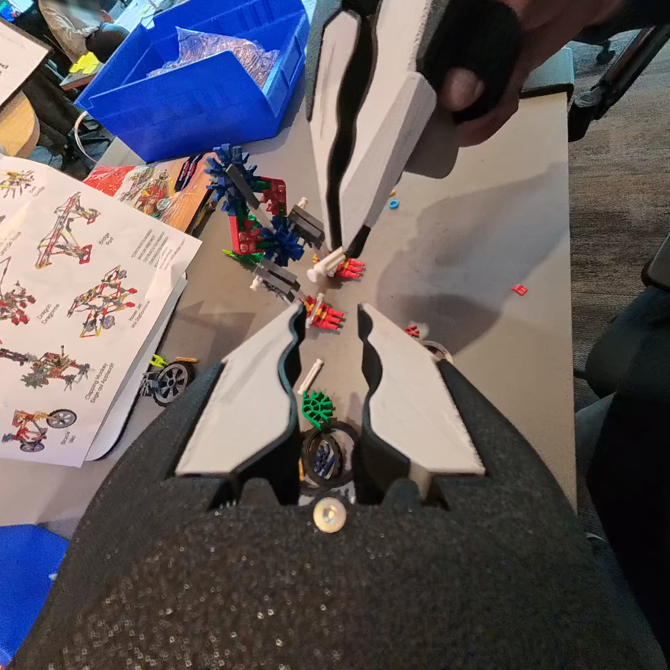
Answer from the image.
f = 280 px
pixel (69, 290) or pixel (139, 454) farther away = pixel (69, 290)
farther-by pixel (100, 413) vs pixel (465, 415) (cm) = 11.0
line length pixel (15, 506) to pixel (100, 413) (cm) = 22.3
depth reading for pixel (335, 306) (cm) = 25.9
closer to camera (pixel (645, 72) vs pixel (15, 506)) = pixel (15, 506)
